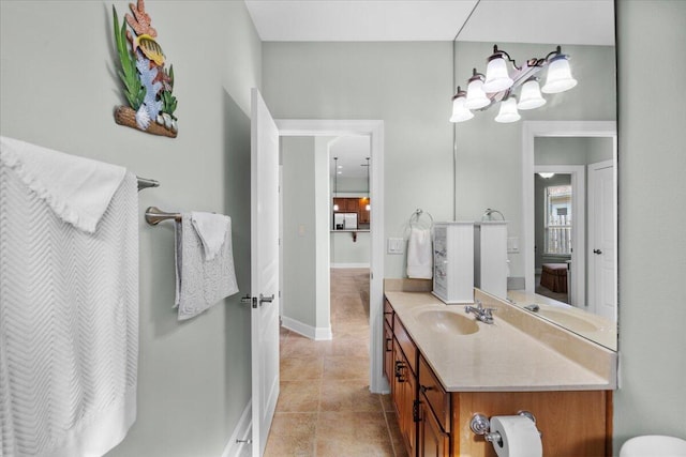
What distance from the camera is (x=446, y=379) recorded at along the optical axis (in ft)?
3.49

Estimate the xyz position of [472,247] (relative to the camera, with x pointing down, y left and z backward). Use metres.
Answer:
(0.13, -0.85, -2.06)

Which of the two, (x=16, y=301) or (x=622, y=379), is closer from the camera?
(x=16, y=301)

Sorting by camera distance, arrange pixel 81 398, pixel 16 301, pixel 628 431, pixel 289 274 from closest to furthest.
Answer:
pixel 16 301 < pixel 81 398 < pixel 628 431 < pixel 289 274

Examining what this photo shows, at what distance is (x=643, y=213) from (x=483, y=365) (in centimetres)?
72

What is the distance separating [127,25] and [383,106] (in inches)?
69.9

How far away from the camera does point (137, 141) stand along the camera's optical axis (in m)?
0.95

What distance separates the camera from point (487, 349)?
4.38 feet

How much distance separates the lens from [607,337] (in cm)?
112

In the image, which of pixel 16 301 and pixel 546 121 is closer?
pixel 16 301

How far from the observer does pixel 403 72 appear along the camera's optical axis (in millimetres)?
2369

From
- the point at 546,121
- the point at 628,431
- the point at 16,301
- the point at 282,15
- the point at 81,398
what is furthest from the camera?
the point at 282,15

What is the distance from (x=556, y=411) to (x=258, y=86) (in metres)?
2.46

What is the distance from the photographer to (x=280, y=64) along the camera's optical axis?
2.37 meters

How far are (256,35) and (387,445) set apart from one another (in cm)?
281

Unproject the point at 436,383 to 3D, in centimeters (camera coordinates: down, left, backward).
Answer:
(57, -34, -115)

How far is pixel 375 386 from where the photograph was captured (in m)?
2.38

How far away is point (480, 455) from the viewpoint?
1.03 metres

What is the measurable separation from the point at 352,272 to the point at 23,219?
7.36 meters

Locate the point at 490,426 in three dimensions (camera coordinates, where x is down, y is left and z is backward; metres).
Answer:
(0.64, -0.48, -1.02)

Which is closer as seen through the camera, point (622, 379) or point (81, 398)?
point (81, 398)

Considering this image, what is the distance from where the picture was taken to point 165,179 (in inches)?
43.7

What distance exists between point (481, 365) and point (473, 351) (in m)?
0.13
